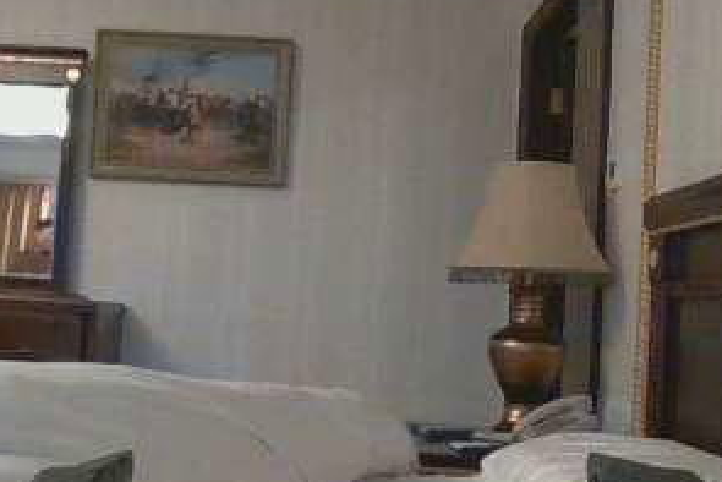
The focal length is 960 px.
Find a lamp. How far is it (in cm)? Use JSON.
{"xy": [532, 243], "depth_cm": 238.8}
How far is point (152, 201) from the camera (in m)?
3.80
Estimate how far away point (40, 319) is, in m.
3.29
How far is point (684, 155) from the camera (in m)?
2.08
